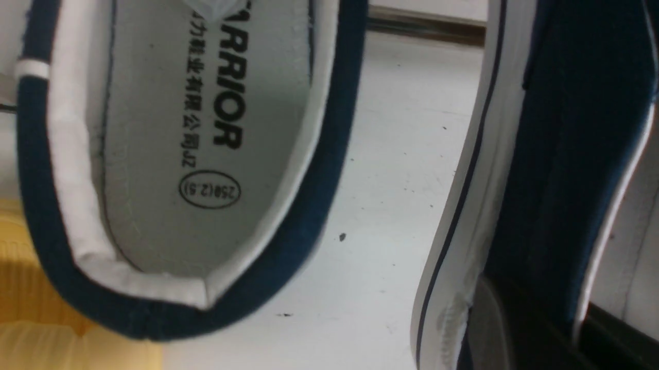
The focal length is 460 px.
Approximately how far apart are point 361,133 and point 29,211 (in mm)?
172

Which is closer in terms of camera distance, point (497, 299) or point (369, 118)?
point (497, 299)

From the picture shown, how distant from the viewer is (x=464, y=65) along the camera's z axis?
246mm

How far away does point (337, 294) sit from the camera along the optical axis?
0.23m

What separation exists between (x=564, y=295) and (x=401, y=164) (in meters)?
0.15

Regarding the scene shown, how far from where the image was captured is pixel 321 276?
9.08 inches

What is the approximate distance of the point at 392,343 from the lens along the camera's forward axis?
23.2cm

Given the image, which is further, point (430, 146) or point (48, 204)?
point (430, 146)

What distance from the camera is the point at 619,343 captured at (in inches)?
3.43

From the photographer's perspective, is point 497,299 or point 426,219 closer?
point 497,299

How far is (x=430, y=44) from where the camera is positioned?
0.800ft

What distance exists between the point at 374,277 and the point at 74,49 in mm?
174

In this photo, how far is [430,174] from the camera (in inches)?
9.45

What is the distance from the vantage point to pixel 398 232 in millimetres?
236

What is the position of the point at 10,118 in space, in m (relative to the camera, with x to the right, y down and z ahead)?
(-0.153, -0.034, 0.222)

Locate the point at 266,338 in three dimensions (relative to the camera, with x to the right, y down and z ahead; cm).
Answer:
(-3.2, 7.2, 22.6)

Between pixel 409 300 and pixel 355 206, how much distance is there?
55mm

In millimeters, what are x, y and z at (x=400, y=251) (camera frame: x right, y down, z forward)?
(35, 31, 236)

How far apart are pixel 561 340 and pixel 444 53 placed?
0.19m

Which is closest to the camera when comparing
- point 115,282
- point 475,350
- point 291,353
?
point 115,282

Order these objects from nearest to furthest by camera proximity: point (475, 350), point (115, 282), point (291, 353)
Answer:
point (115, 282) → point (475, 350) → point (291, 353)

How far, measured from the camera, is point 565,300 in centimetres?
9.2

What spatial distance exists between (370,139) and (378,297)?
0.08m
